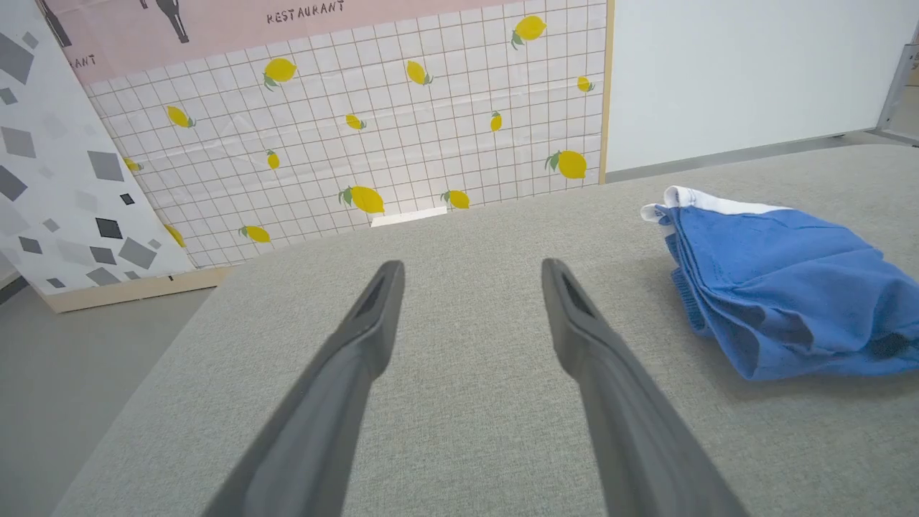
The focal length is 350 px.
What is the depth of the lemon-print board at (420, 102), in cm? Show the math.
True size ~ 126.3 cm
Endpoints: (128, 167), (604, 62)
Size in pixels = sqrt((604 - 128)**2 + (167 - 62)**2) = 487 px
Distance from the camera = focal length * true size / size in pixels = 350 * 126.3 / 487 = 90.8 cm
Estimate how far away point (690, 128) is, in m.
1.146
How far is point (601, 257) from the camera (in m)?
0.345
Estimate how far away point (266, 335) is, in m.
0.342
